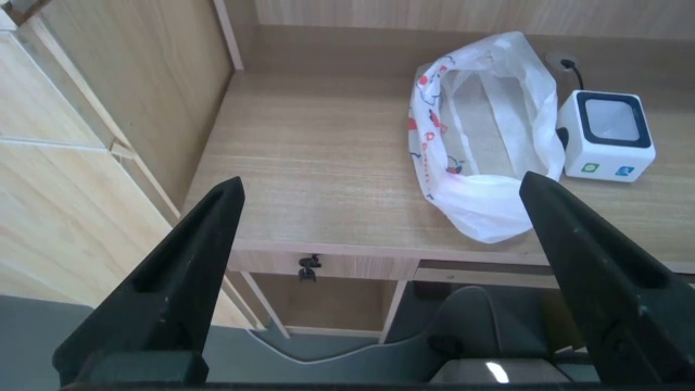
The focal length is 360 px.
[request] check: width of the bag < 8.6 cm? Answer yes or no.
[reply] No
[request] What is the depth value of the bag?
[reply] Depth: 54.4 cm.
